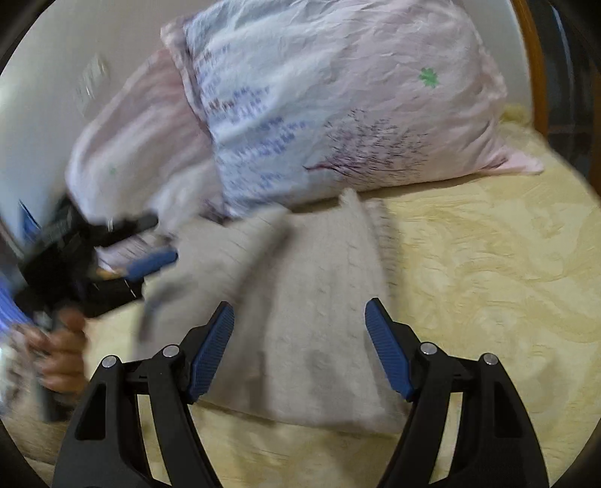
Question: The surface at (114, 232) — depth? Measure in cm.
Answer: Maybe 13.3 cm.

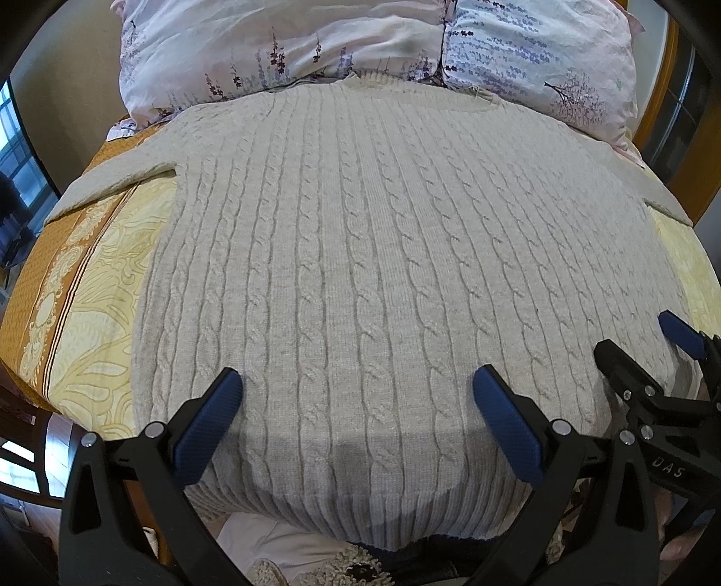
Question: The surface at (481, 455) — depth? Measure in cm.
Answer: Maybe 8.8 cm.

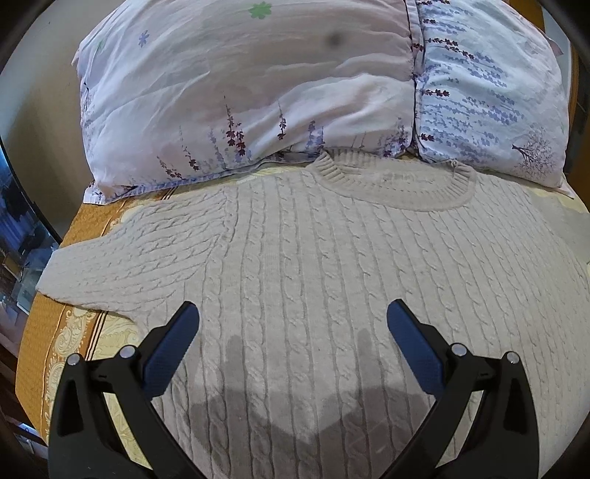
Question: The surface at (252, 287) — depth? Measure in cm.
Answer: Maybe 16.0 cm.

